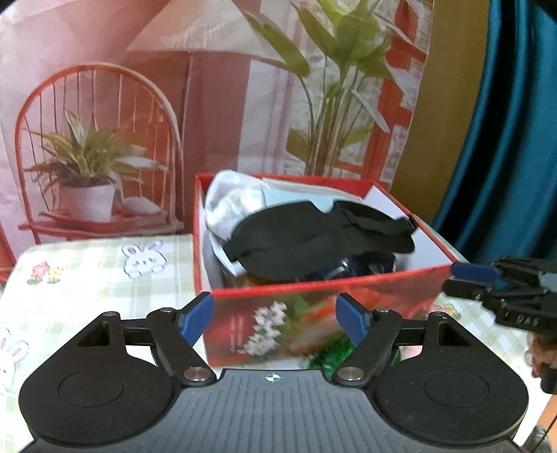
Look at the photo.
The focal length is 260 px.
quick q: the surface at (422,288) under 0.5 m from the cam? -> Yep.
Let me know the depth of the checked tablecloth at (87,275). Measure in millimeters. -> About 325 mm.
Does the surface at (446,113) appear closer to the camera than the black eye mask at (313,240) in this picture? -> Nope.
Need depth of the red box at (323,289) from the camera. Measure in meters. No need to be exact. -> About 0.21 m.
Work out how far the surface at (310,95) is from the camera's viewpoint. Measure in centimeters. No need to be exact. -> About 44 cm.
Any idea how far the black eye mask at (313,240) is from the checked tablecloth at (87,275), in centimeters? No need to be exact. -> About 34 cm.
